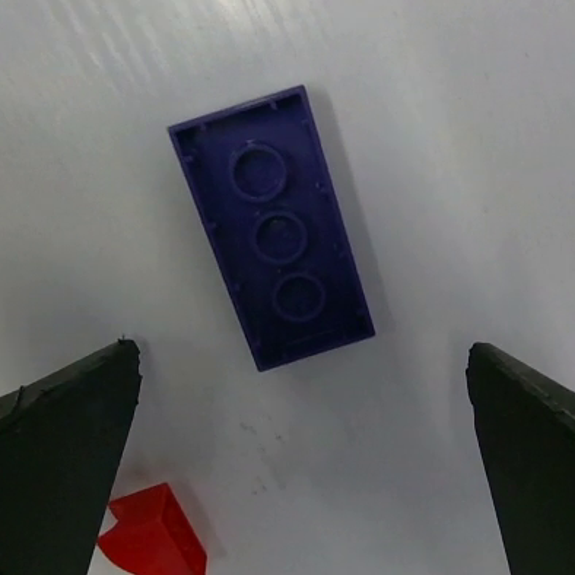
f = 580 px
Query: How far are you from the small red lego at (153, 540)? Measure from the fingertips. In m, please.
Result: About 0.070 metres.
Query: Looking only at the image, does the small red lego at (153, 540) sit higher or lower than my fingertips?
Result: Lower.
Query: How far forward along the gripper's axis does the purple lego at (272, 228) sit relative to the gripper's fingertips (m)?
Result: About 0.019 metres.
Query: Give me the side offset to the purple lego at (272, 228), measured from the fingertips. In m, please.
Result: Left 0.007 metres.
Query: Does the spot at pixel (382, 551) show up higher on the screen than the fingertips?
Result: No.
